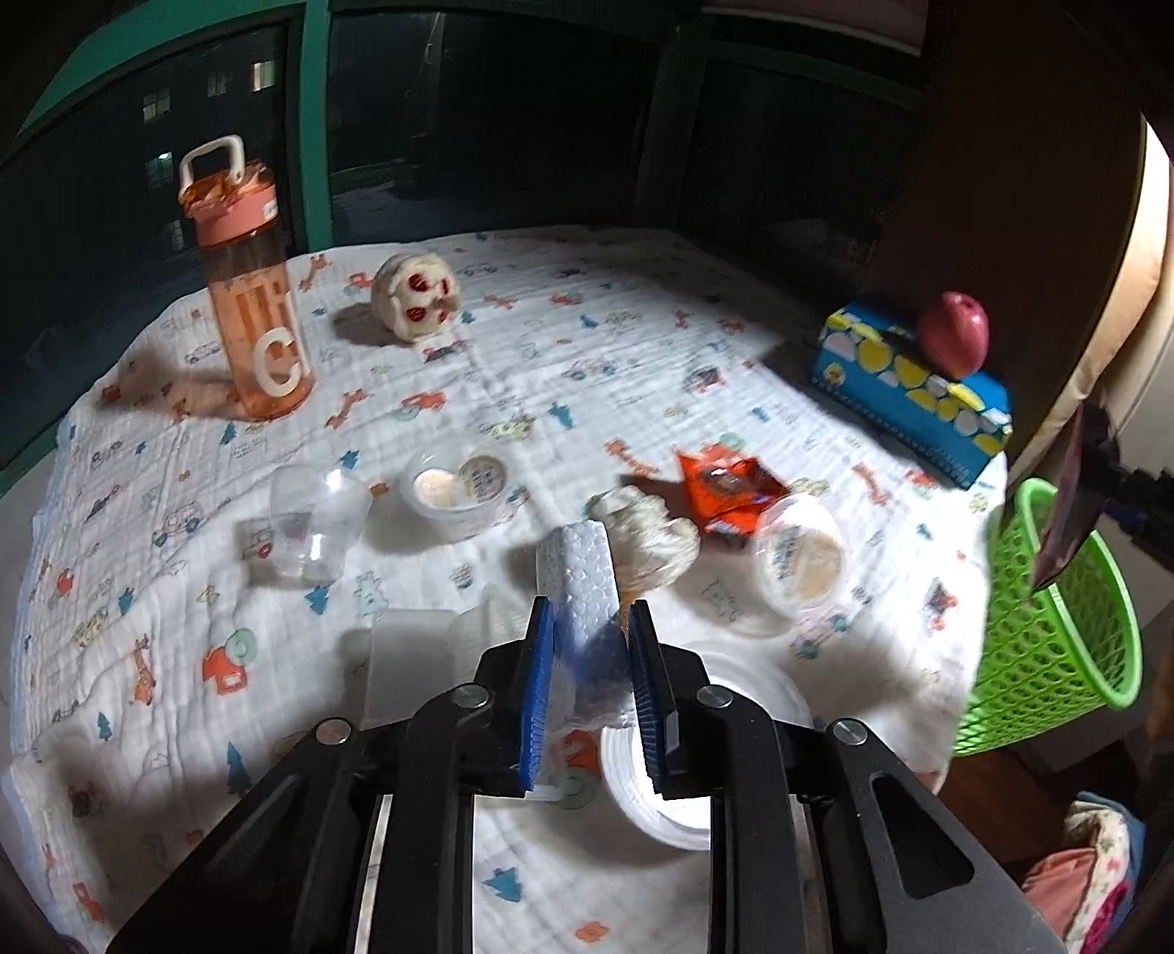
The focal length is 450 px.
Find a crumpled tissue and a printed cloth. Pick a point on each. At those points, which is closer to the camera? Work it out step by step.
Crumpled tissue: at (650, 536), depth ≈ 21.0 cm
Printed cloth: at (514, 368), depth ≈ 38.4 cm
Depths: 21.0 < 38.4
Closer: crumpled tissue
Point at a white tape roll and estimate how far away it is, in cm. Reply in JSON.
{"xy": [687, 818], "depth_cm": 15.4}
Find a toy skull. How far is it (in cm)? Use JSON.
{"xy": [419, 294], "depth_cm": 35.9}
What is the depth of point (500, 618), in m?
0.217
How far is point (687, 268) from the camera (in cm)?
63.3
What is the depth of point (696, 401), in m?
0.380
